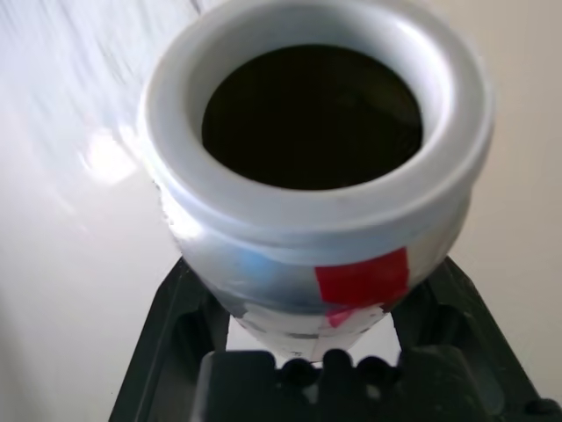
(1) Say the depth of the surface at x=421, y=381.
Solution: The distance from the camera to the surface at x=421, y=381 is 2.3 in.
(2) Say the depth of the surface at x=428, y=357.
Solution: The distance from the camera to the surface at x=428, y=357 is 2.5 in.
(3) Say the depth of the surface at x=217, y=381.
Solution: The distance from the camera to the surface at x=217, y=381 is 2.3 in.
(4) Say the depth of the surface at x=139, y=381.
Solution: The distance from the camera to the surface at x=139, y=381 is 2.6 in.
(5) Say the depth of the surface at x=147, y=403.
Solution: The distance from the camera to the surface at x=147, y=403 is 2.5 in.
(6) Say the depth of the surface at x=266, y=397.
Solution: The distance from the camera to the surface at x=266, y=397 is 2.2 in.
